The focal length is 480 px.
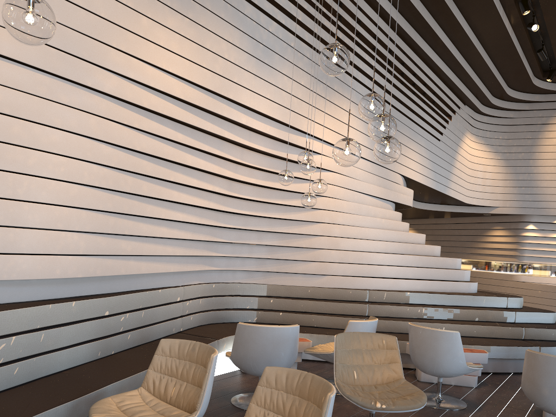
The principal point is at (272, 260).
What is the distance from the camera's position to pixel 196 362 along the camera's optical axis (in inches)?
122

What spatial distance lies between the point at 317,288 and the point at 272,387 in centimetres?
407

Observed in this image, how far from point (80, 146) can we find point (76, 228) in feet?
2.00

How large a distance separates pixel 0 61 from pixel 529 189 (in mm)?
12656

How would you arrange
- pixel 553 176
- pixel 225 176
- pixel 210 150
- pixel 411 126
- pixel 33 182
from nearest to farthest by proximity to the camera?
pixel 33 182
pixel 210 150
pixel 225 176
pixel 411 126
pixel 553 176

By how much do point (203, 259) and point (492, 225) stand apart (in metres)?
10.7

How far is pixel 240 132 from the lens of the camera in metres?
5.18

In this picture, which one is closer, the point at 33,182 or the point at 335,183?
the point at 33,182

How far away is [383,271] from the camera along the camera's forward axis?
6.99 meters

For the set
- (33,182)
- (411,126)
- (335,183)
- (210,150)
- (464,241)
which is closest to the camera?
(33,182)

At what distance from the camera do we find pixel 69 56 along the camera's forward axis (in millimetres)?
3420

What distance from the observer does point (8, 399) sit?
2954 millimetres

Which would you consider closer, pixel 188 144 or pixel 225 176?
pixel 188 144

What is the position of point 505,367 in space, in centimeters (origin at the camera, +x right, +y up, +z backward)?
(298, -137, -612)

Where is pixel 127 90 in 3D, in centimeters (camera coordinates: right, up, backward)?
(-117, 137, -387)

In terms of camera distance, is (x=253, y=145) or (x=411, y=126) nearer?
(x=253, y=145)

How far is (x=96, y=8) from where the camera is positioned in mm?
3562

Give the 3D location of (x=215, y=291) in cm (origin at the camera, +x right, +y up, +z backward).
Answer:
(-73, -40, -619)

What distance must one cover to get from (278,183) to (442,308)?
2.90 meters

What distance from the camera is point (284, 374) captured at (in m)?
2.63

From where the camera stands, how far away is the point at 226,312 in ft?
20.7

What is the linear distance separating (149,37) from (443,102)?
27.5 ft

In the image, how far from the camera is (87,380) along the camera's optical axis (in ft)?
11.3
